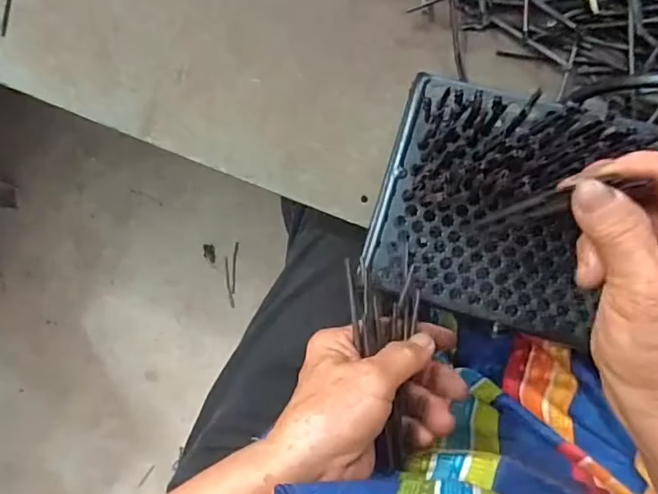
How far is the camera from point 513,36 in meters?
0.44

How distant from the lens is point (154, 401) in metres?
1.00

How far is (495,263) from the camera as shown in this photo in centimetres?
35.5

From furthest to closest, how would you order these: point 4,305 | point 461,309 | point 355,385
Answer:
point 4,305
point 461,309
point 355,385

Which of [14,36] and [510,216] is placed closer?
[510,216]

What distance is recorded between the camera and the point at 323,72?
44.0 centimetres

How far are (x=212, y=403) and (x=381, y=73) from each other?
1.038ft

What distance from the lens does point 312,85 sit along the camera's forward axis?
1.438 ft

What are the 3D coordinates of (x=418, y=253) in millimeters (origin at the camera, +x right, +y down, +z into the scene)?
(55, 5, 352)

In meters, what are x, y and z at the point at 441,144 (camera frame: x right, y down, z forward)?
(0.068, -0.065, 0.356)

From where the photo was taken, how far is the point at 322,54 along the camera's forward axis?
441mm

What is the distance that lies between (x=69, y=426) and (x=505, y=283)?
0.99 meters

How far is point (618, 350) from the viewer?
256mm

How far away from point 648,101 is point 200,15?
35.2cm

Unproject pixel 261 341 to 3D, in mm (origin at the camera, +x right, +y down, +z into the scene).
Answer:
(-63, 86, 457)

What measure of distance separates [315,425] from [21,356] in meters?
0.97

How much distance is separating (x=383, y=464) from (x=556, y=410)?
173 mm

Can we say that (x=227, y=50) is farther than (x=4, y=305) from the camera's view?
No

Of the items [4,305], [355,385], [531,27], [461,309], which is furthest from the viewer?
[4,305]

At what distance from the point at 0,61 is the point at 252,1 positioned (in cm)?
22.9

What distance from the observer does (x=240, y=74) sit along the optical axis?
1.435 ft

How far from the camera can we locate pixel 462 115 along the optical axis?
0.35 metres

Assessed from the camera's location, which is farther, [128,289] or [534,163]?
[128,289]
